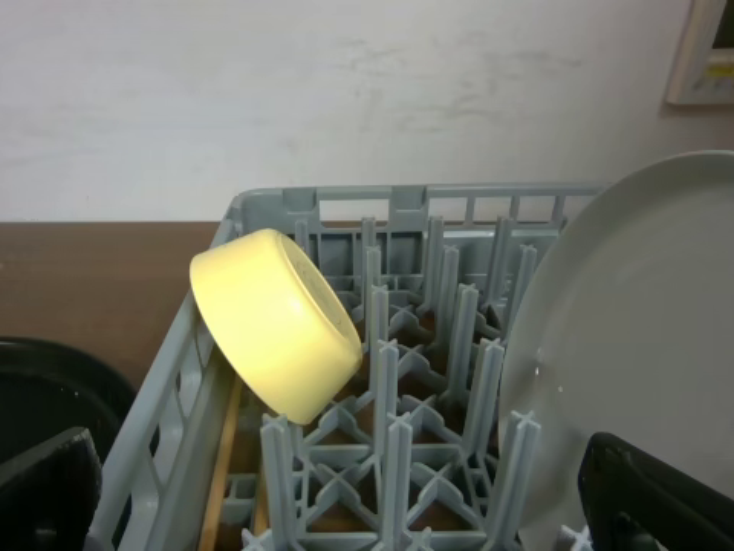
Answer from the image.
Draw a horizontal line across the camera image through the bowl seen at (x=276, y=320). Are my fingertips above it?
No.
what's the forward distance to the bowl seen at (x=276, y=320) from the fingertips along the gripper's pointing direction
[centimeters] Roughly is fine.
14cm.
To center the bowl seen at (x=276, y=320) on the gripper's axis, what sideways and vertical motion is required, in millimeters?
Left 28mm; down 49mm.
